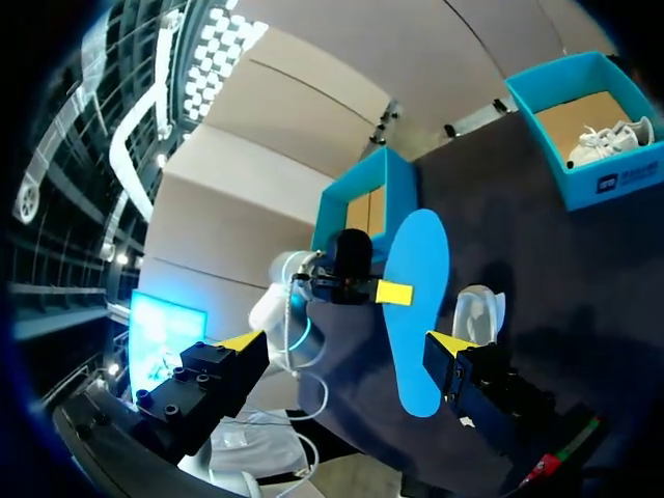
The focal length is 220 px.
Measured from the camera, is the insole near (415, 310) farther than the shoe near (478, 310)? (Y/N) N
The point at (329, 167) vs the point at (500, 194): is the first one nearer the camera? (Y/N) N
which one closer to camera, the point at (330, 240) or the point at (357, 120)? the point at (330, 240)
Is the point at (257, 299) out past 3 feet from the camera? (Y/N) Y
Find the distance between the point at (338, 70) and the camera. Use feet. No need to be exact. Say it as you would aloud. six feet
